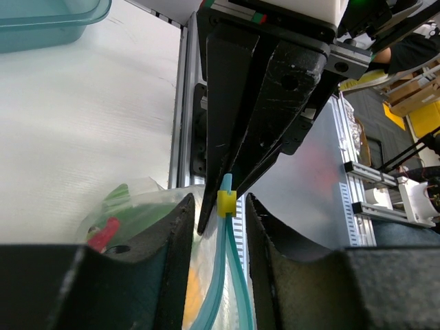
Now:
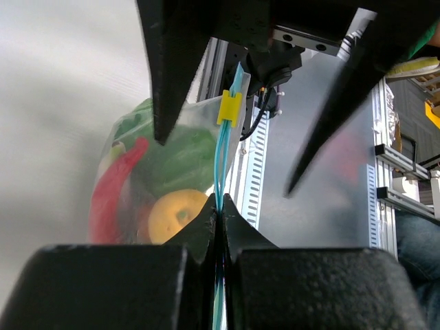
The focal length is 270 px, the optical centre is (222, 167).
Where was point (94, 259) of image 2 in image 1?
on the gripper
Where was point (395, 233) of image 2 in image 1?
[375, 243]
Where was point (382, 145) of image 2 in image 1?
[350, 162]
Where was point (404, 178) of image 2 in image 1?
[375, 189]
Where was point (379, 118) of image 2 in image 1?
[343, 136]
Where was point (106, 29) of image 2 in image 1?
[74, 101]
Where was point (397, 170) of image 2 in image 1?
[367, 181]
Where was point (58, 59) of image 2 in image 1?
[29, 140]
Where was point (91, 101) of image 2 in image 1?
[67, 176]
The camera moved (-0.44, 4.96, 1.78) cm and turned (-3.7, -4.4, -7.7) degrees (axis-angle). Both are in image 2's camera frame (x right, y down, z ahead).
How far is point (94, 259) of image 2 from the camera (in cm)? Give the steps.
In image 1: it moves with the camera, so can't triangulate
Depth by eye: about 3.4 cm
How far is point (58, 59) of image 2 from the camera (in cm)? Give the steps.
In image 1: (29, 140)
Lens distortion: small
Corrected for the turn = (29, 140) rotated by (3.7, 4.4, 7.7) degrees = (63, 101)
Shift in y = 101 - 59 = 42 px
Pixels from centre = 101 - 167 = -66 px
Depth = (focal length * move down - pixels from centre * move ahead) / shift = (270 * 4.96 - (-66) * 1.78) / 42 = (1339.2 - (-117.48)) / 42 = 1456.68 / 42 = 34.7 cm
